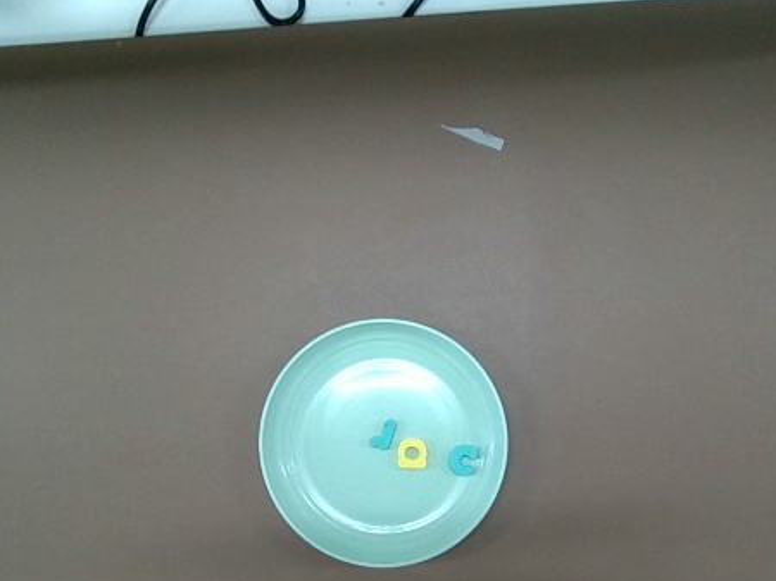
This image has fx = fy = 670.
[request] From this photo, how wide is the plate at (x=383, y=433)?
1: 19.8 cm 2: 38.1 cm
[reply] 1
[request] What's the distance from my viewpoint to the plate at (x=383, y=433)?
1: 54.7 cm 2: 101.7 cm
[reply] 1
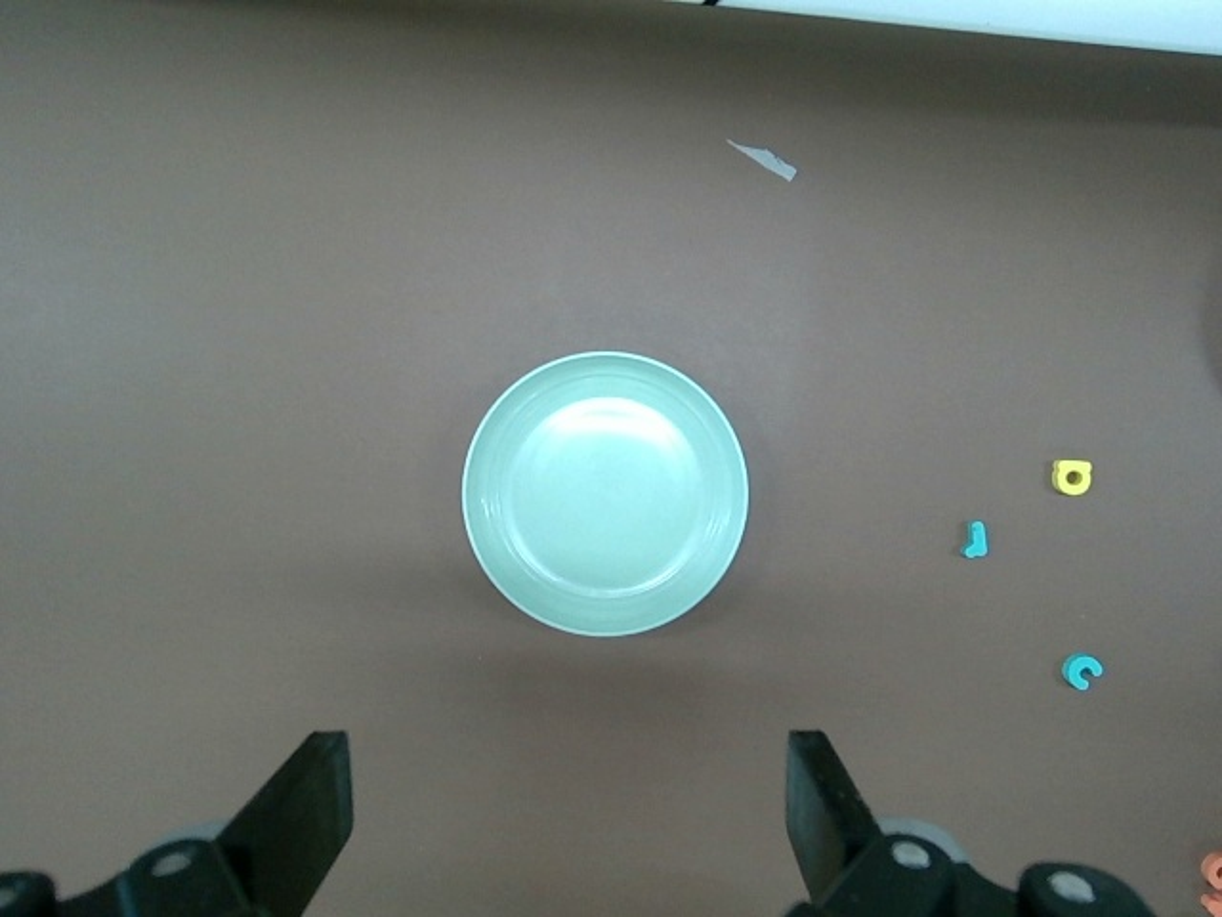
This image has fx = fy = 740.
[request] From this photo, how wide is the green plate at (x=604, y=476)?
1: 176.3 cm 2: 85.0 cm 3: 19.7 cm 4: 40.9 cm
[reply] 3
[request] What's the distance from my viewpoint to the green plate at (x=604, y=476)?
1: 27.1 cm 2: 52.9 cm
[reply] 2
